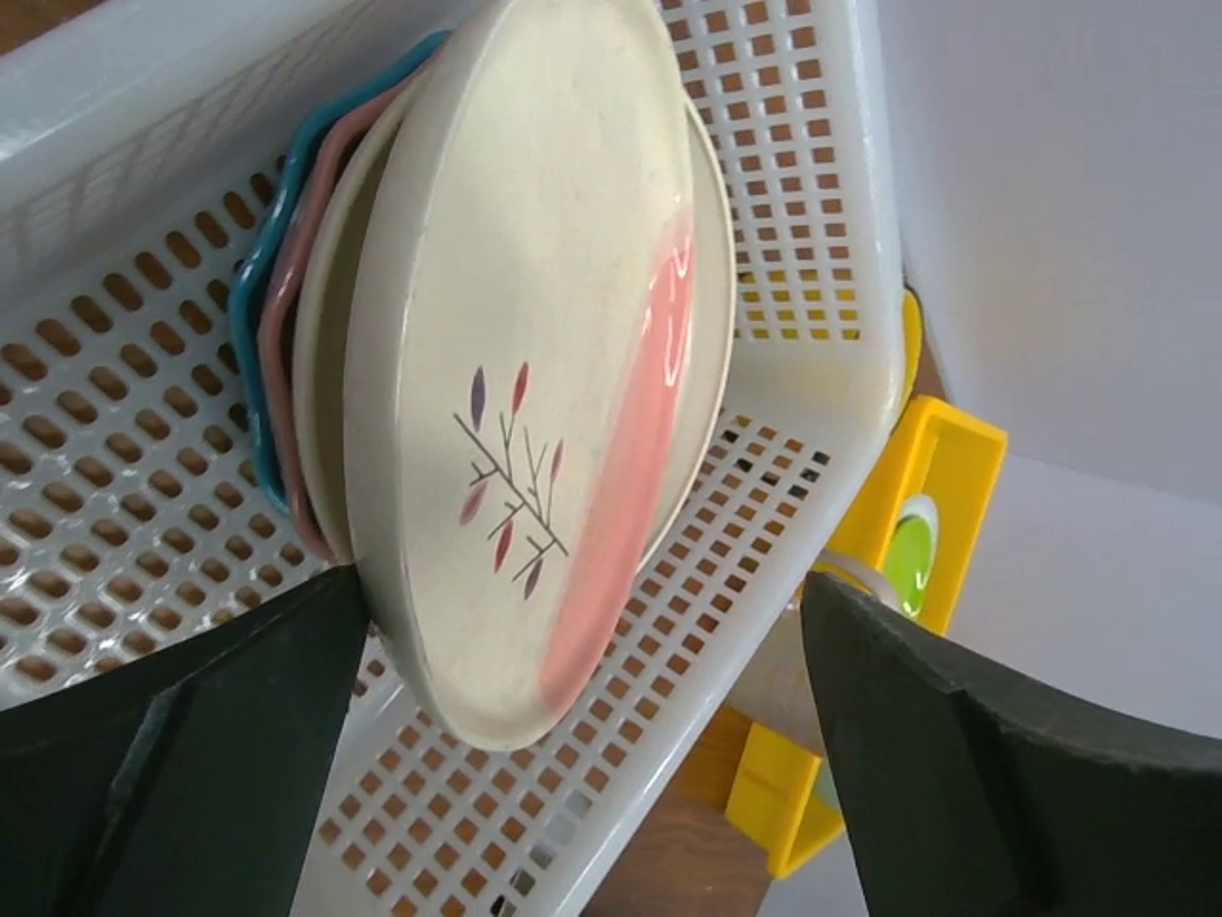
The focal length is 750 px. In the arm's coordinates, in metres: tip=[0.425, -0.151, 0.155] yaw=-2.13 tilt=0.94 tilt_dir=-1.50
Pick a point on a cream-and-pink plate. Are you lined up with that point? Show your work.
Cream-and-pink plate: pixel (524, 295)
Where the gripper would land if lowered straight down: (488, 544)
Gap right in the picture ≈ 0.014 m
Gap up in the picture ≈ 0.053 m
Picture right, in the arm's axes = (cos(yaw), sin(yaw)) = (cos(-2.13), sin(-2.13)) = (-0.531, -0.848)
Picture up, in the arm's axes = (-sin(yaw), cos(yaw)) = (0.848, -0.531)
Move = gap right × picture right + gap up × picture up = 0.014 × (-0.531, -0.848) + 0.053 × (0.848, -0.531) = (0.038, -0.040) m
New position = tip + move = (0.425, -0.151) + (0.038, -0.040) = (0.463, -0.191) m
Length of the move = √(0.038² + (-0.040)²) = 0.055 m
Lined up (within 0.02 m)? 0.055 ≥ 0.02, so no
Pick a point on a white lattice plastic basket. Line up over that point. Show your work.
White lattice plastic basket: pixel (149, 113)
Where the gripper would land if lowered straight down: (488, 544)
Gap right in the picture ≈ -0.050 m
Gap up in the picture ≈ 0.084 m
Picture right, in the arm's axes = (cos(yaw), sin(yaw)) = (cos(-2.13), sin(-2.13)) = (-0.531, -0.848)
Picture up, in the arm's axes = (-sin(yaw), cos(yaw)) = (0.848, -0.531)
Move = gap right × picture right + gap up × picture up = -0.050 × (-0.531, -0.848) + 0.084 × (0.848, -0.531) = (0.098, -0.002) m
New position = tip + move = (0.425, -0.151) + (0.098, -0.002) = (0.523, -0.153) m
Length of the move = √(0.098² + (-0.002)²) = 0.098 m
Lined up before the move (within 0.02 m)? 0.098 ≥ 0.02, so no
